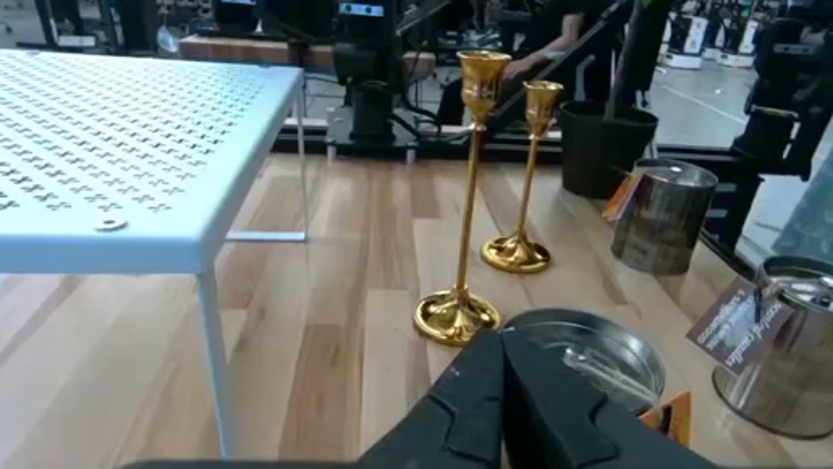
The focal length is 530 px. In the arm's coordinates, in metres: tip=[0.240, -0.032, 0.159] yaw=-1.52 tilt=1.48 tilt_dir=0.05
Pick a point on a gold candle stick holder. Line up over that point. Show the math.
Gold candle stick holder: at (455, 311)
Going straight down, the gripper lands: below the picture
Gap right in the picture ≈ 0.003 m
Gap up in the picture ≈ 0.255 m
Picture right, in the arm's axes = (cos(yaw), sin(yaw)) = (cos(-1.52), sin(-1.52)) = (0.051, -0.999)
Picture up, in the arm's axes = (-sin(yaw), cos(yaw)) = (0.999, 0.051)
Move = gap right × picture right + gap up × picture up = 0.003 × (0.051, -0.999) + 0.255 × (0.999, 0.051) = (0.255, 0.010) m
Goal = tip + move = (0.240, -0.032) + (0.255, 0.010) = (0.495, -0.022) m
Distance to move = √(0.255² + 0.010²) = 0.255 m
Lined up before the move (within 0.02 m)? 0.255 ≥ 0.02, so no
